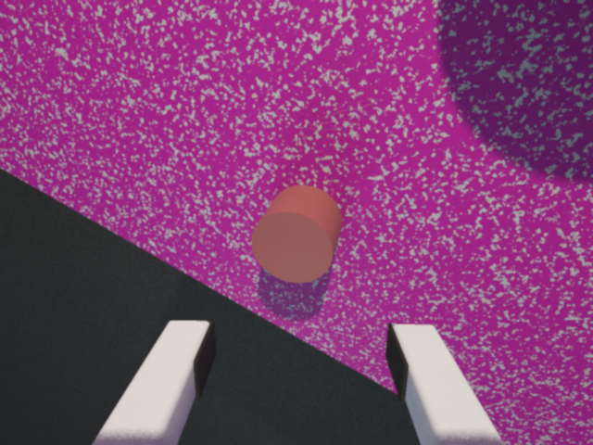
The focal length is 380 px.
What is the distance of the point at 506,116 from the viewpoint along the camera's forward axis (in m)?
0.13

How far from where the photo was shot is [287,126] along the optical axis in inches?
5.95

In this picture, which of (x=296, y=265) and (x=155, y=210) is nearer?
(x=296, y=265)

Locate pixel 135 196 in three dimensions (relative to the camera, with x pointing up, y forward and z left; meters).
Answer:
(0.013, 0.188, 0.079)

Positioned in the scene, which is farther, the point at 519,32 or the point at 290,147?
the point at 290,147

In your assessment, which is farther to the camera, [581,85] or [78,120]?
[78,120]

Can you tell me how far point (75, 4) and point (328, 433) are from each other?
1.41 m

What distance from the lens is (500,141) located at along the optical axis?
0.14 metres

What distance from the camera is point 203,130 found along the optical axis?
0.529ft

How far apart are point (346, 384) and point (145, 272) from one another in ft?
2.26

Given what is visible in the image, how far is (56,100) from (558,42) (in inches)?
7.71

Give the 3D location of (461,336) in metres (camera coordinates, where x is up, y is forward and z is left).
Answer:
(-0.053, 0.180, -0.078)

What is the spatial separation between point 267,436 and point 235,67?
1.51m

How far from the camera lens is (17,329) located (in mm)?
1465

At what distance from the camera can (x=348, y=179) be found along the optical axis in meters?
0.16

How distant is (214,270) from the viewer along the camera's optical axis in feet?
0.65

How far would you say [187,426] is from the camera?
4.926ft

